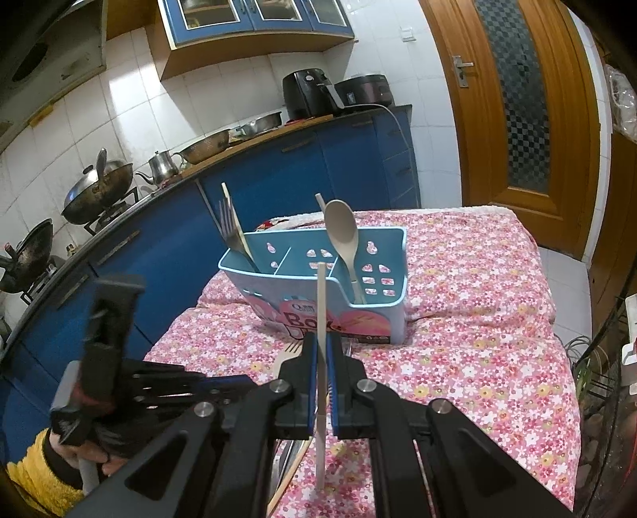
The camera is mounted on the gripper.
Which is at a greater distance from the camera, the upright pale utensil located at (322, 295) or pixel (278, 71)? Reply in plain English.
Of the upright pale utensil located at (322, 295) and pixel (278, 71), the one with the larger depth is pixel (278, 71).

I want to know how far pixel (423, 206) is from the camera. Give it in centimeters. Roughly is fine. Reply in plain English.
Pixel (423, 206) is at a depth of 149 cm.

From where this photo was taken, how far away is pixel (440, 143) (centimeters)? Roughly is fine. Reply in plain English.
The range from the camera to pixel (440, 143) is 115 cm.

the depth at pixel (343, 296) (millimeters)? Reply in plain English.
The range from the camera to pixel (343, 296) is 203 mm.

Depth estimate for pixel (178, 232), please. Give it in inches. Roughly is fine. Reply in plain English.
Pixel (178, 232) is at a depth of 23 in.

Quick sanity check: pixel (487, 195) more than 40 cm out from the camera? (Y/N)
Y

